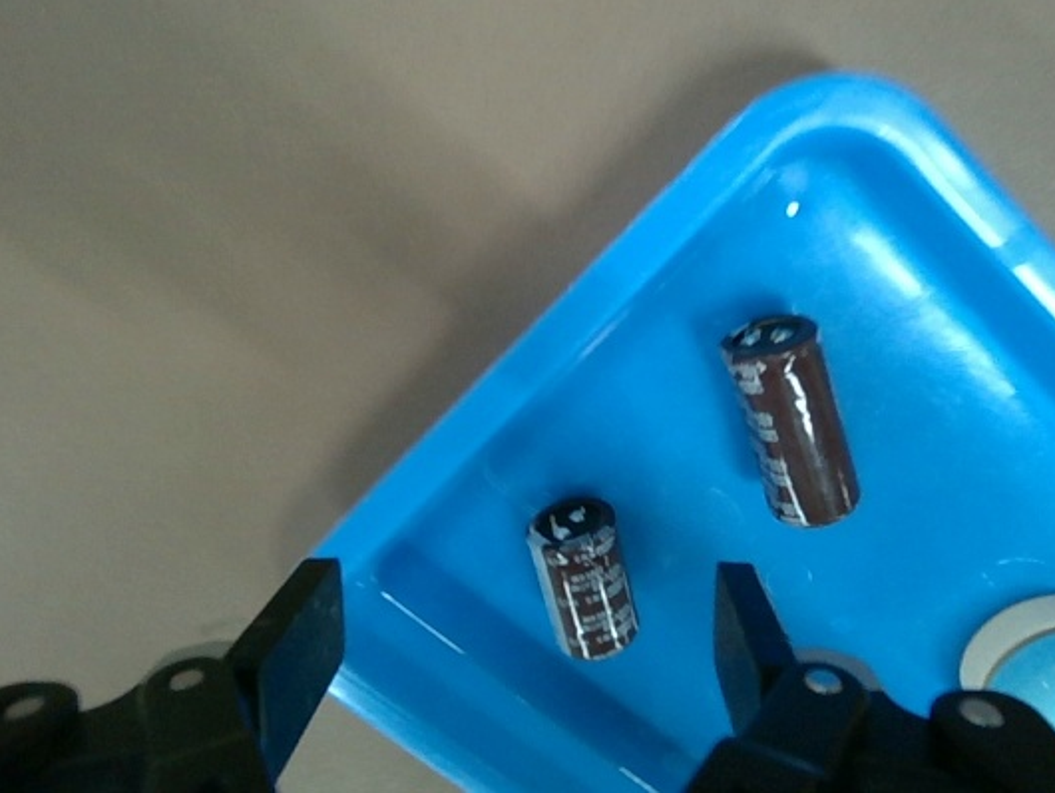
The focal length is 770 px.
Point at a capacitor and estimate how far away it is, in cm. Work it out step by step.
Pixel: (572, 534)
Opposite edges: (565, 501), (601, 659)
Span in the image = sqrt((601 - 565)^2 + (659 - 501)^2) = 162 px
Real span: about 5.3 cm
Distance from the camera = focal length * real span / span in the image = 770 * 5.3 / 162 = 25.2 cm
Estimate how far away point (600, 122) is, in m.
0.23
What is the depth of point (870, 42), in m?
0.22
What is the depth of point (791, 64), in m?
0.23
